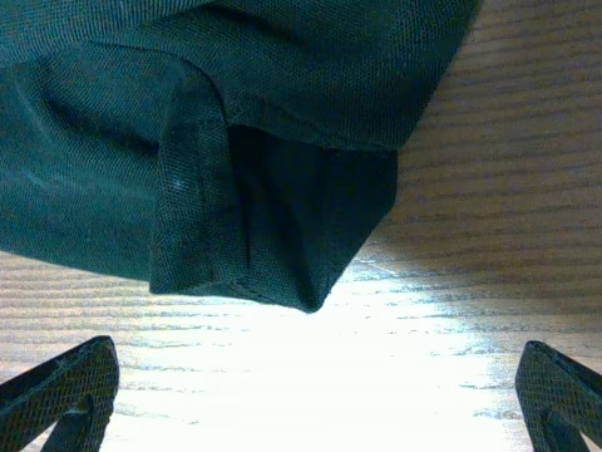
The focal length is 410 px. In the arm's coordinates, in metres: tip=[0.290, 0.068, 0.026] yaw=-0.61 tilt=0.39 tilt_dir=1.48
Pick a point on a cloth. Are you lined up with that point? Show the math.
Cloth: pixel (98, 162)
Spot straight below the gripper: (339, 319)
Error right in the picture ≈ -0.079 m
Error up in the picture ≈ 0.051 m
Picture right, in the arm's axes = (cos(yaw), sin(yaw)) = (cos(-0.61), sin(-0.61)) = (0.820, -0.573)
Picture up, in the arm's axes = (-sin(yaw), cos(yaw)) = (0.573, 0.820)
Move = error right · picture right + error up · picture up = -0.079 · (0.820, -0.573) + 0.051 · (0.573, 0.820) = (-0.036, 0.087) m
Target = tip + move = (0.290, 0.068) + (-0.036, 0.087) = (0.254, 0.155) m
Length of the move = √((-0.036)² + 0.087²) = 0.094 m
Lined up (within 0.02 m)? 0.094 ≥ 0.02, so no
